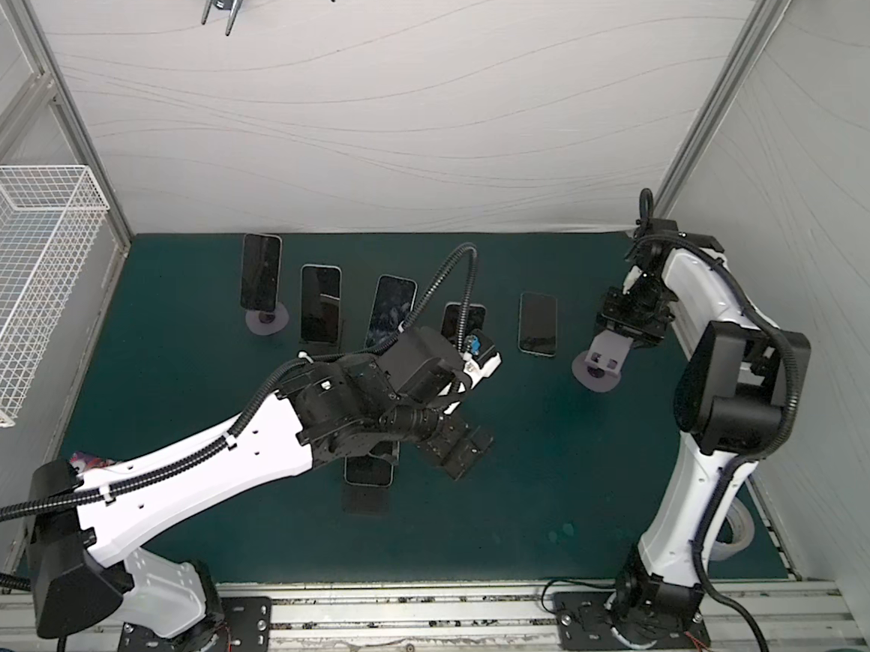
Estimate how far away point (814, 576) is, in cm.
82.8
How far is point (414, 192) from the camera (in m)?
1.163
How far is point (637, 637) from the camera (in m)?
0.709
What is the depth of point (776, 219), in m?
0.893
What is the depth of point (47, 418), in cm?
97.1
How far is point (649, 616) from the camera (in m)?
0.698
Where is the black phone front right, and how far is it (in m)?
(538, 336), 1.065 m
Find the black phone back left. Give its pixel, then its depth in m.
(259, 292), 1.023 m
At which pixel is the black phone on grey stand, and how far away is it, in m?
(396, 290), 0.974 m
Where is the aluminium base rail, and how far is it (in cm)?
(748, 625), 71.5 cm
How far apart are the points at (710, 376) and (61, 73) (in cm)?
108.2
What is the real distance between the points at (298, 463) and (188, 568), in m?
0.300
